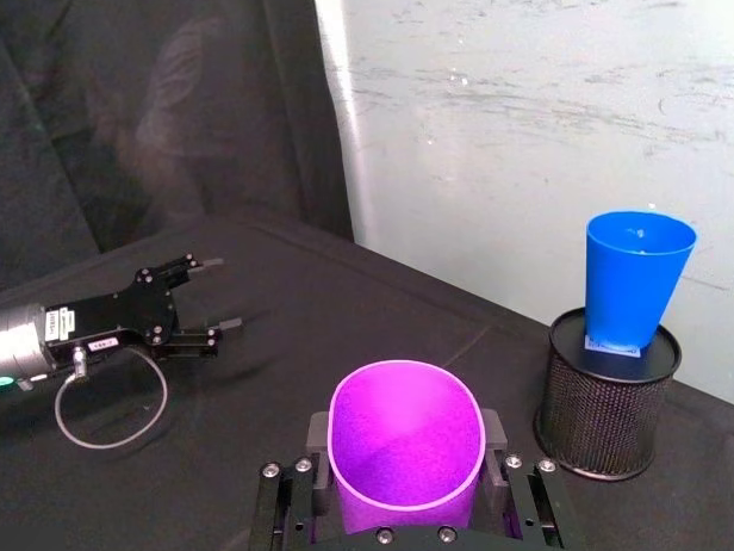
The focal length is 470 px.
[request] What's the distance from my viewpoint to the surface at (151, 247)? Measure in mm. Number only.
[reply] 772
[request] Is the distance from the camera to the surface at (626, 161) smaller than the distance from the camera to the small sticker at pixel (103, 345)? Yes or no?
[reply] No
